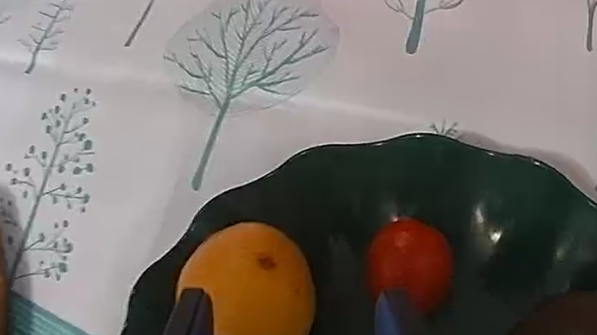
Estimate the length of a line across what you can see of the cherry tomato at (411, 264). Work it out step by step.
Actual size: about 3.3 cm
Endpoints: (368, 251), (451, 276)
Size in the image = sqrt((451 - 368)^2 + (276 - 251)^2) = 87 px
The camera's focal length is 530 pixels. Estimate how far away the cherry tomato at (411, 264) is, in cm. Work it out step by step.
Depth = focal length * actual size / size in the image = 530 * 3.3 / 87 = 20.1 cm
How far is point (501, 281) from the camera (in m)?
0.192
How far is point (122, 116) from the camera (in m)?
0.291
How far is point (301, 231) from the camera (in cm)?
21.8
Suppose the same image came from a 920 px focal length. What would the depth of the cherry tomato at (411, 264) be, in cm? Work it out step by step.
Depth = focal length * actual size / size in the image = 920 * 3.3 / 87 = 34.9 cm
